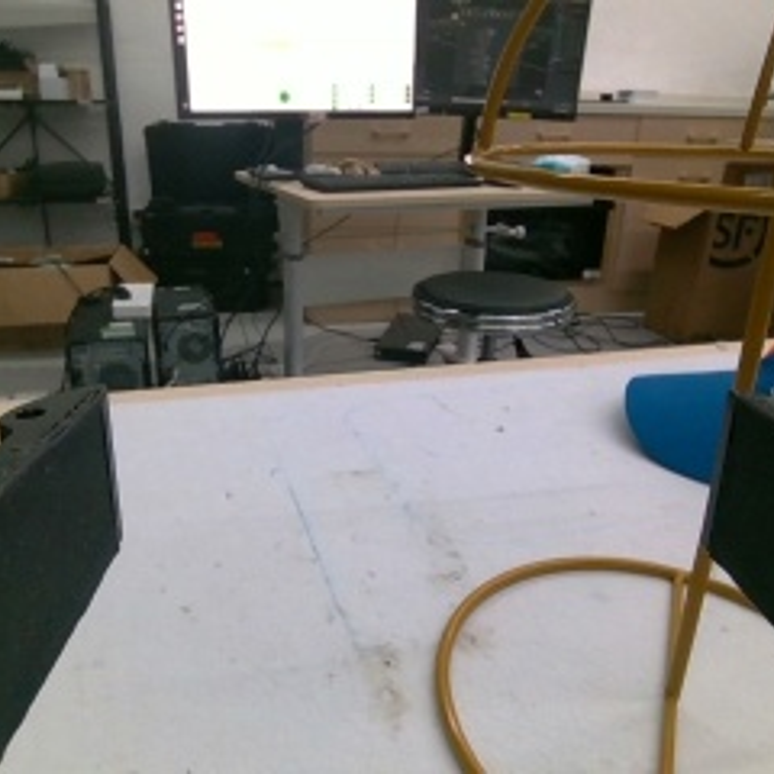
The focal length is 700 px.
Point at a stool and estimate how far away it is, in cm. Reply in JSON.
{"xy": [491, 304], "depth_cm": 129.3}
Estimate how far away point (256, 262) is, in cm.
291.3
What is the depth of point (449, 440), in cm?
42.6
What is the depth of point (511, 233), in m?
2.776
